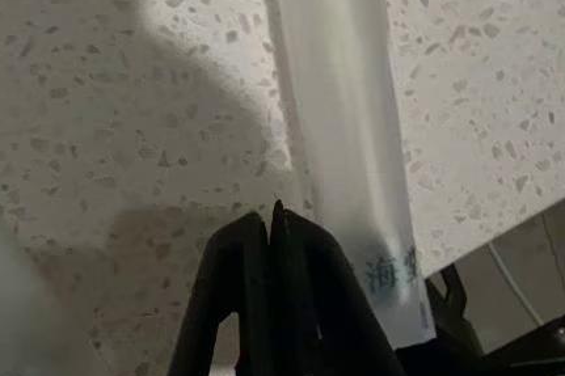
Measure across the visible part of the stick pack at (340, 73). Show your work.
Physical size ≈ 2.7 cm
Edge pixels: (287, 82), (389, 65)
Apparent size = √((389 − 287)² + (82 − 65)²) = 103 px
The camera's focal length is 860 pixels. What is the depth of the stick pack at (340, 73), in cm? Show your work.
Distance = focal length × physical size ÷ apparent size = 860 × 2.7 ÷ 103 = 22.5 cm
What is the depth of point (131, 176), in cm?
21.7
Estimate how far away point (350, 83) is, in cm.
21.6
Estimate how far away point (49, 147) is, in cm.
20.9
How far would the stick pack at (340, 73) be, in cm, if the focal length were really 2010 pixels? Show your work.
Distance = focal length × physical size ÷ apparent size = 2010 × 2.7 ÷ 103 = 52.7 cm
